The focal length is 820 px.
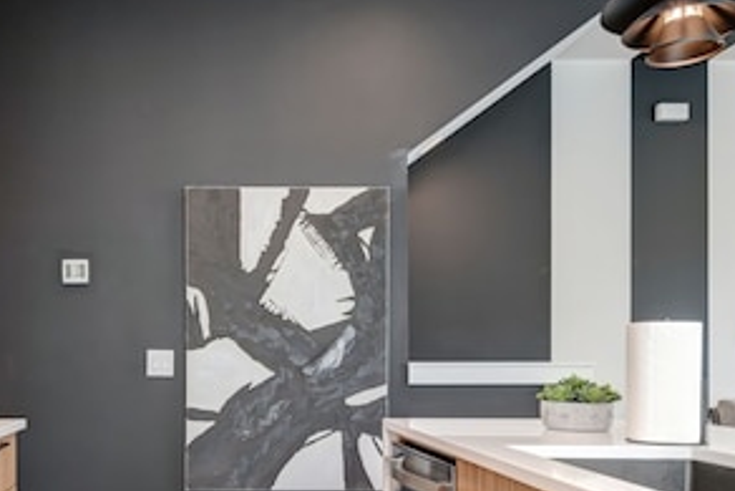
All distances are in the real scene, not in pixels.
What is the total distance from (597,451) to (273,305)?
2.22m

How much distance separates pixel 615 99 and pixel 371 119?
5.67ft

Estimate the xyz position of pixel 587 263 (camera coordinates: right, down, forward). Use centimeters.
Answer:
(122, 13, 501)

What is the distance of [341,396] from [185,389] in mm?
749

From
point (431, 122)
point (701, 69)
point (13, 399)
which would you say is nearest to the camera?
point (13, 399)

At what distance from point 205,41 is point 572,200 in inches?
90.1

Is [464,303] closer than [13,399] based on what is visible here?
No

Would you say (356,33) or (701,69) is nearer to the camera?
(356,33)

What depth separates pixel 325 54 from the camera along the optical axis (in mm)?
4221

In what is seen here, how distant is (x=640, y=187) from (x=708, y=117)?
58 cm

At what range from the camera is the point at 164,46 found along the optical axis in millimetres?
4062

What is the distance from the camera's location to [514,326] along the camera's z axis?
15.7ft

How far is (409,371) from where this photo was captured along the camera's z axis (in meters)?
4.21

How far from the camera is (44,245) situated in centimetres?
378

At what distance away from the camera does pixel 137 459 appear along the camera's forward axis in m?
3.71

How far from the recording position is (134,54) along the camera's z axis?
4030 mm

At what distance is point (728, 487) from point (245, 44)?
3100 millimetres

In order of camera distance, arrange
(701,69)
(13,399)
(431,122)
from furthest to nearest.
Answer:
(701,69), (431,122), (13,399)

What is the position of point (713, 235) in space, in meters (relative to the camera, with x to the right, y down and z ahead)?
(1.95, -0.02, 5.25)

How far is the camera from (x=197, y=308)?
383 centimetres

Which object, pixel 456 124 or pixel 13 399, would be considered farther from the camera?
pixel 456 124

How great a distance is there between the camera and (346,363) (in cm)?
393

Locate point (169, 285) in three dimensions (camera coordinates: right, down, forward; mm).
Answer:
(-955, 191, 3869)
